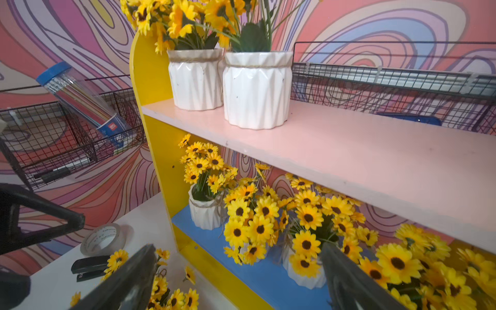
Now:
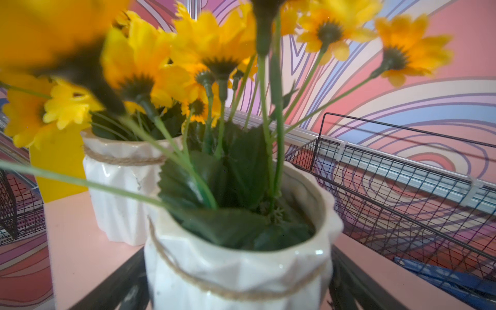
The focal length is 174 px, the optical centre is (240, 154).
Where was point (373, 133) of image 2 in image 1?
[328, 53]
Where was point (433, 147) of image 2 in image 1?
[363, 55]
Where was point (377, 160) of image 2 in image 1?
[329, 69]
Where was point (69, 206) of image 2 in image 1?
[155, 105]
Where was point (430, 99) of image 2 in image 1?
[359, 20]
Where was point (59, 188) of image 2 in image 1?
[145, 98]
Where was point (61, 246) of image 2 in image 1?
[167, 113]
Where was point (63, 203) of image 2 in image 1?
[151, 105]
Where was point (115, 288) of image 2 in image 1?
on the gripper
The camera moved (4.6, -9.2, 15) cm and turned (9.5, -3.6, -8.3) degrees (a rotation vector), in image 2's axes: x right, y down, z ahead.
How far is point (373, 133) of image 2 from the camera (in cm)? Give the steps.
In image 1: (328, 53)
Lens distortion: small, but non-square pixels can throw off triangulation
Depth ~ 29.9 cm
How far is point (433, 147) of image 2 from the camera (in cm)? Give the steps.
In image 1: (363, 55)
Lens distortion: small, but non-square pixels can throw off triangulation
Depth ~ 25.7 cm
